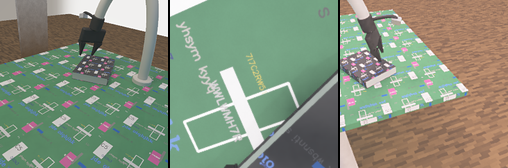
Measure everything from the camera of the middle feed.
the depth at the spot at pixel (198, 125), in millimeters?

That's 249 mm.

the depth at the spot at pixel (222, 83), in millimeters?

That's 240 mm.

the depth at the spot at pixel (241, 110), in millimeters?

That's 241 mm.

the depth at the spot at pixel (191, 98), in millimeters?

That's 246 mm.

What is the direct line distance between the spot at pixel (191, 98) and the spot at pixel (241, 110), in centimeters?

Estimated: 3.2 cm.

